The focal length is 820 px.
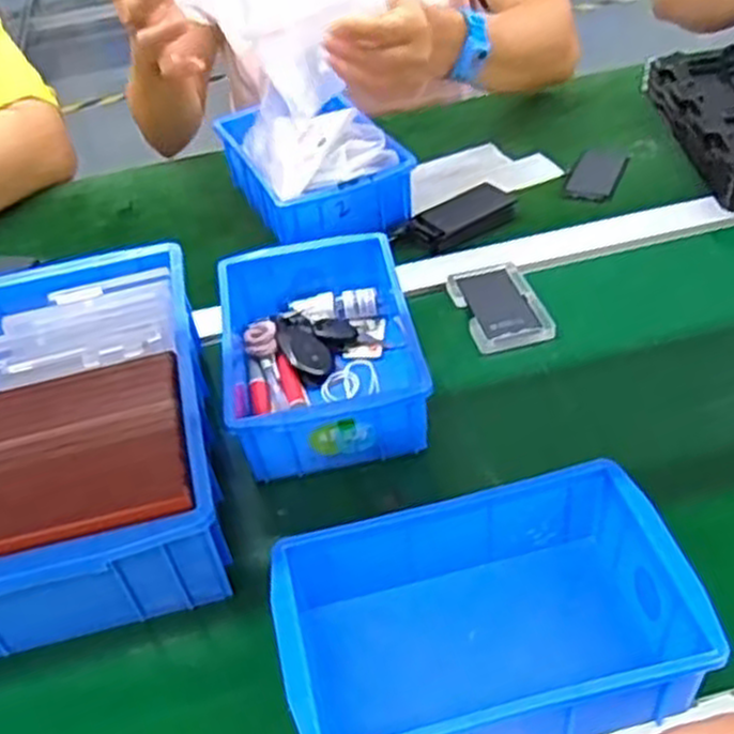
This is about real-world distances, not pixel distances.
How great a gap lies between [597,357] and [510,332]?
0.229ft

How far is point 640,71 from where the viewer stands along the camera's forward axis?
0.987 m

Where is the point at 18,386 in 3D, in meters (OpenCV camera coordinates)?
(-0.226, 0.016, 0.545)

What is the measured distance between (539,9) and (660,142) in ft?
0.618

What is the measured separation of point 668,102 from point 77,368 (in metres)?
0.686

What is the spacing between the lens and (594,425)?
57.3 centimetres

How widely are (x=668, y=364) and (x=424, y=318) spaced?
196 mm

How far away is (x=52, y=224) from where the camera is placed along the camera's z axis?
87.8 centimetres

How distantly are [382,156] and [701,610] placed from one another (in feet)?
1.653

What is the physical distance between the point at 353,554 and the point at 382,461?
0.124 metres

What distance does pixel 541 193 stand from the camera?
0.810 metres

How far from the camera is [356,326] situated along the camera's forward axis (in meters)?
0.669

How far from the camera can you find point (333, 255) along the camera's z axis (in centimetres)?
67.7

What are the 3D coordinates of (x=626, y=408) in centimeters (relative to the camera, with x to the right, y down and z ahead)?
(18.5, 3.2, 57.9)

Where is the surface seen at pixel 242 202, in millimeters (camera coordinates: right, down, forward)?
(-122, -157, 851)

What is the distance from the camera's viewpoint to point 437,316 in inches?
27.03

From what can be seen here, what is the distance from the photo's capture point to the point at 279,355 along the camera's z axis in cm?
63.6

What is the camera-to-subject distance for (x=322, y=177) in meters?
0.754
